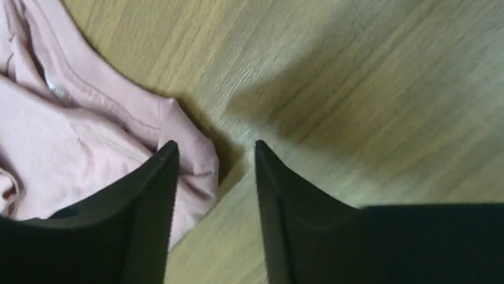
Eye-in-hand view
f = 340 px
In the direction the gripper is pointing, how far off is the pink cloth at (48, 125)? Something like 2.0 in.
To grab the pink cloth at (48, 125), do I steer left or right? Left!
